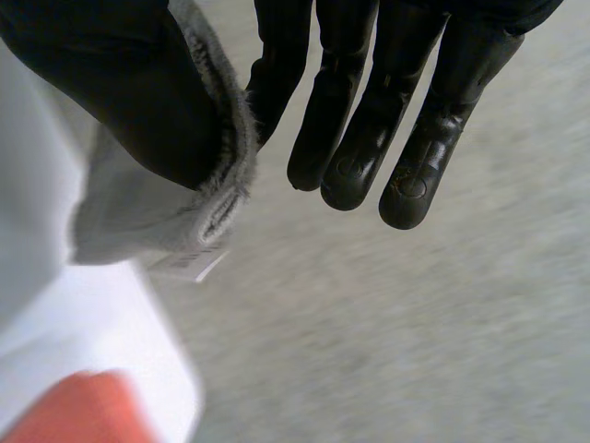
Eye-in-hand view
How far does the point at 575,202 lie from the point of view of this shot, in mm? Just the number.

586

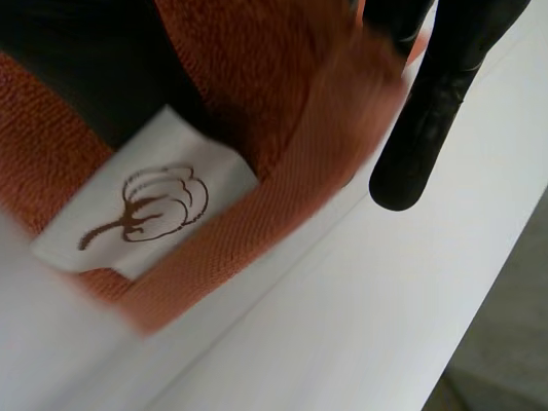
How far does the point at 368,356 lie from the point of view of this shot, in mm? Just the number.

230

